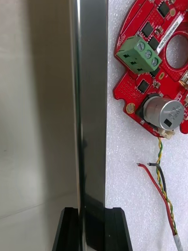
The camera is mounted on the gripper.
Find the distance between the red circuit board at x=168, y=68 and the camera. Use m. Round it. Approximately 0.13 m.
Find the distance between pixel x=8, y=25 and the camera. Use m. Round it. Approximately 0.08 m.
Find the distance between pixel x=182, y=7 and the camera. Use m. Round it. Approximately 0.12 m.
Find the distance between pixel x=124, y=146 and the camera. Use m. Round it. Approximately 0.14 m.
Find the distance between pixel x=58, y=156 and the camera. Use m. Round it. Approximately 0.12 m.
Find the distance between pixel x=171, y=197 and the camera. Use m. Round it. Approximately 0.20 m.
